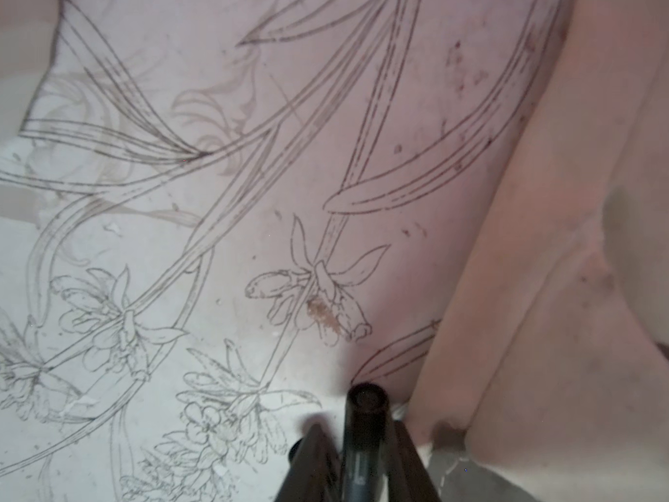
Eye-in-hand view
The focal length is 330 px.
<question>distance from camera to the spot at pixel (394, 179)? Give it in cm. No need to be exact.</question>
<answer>9cm</answer>
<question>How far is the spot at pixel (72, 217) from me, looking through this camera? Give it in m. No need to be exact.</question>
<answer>0.11m</answer>
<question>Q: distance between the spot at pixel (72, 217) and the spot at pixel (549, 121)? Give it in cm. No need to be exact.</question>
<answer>14cm</answer>
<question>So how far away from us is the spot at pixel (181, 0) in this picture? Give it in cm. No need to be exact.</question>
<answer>9cm</answer>
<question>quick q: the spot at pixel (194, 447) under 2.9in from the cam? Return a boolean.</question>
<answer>false</answer>
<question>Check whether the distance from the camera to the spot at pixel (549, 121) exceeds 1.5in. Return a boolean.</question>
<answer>true</answer>
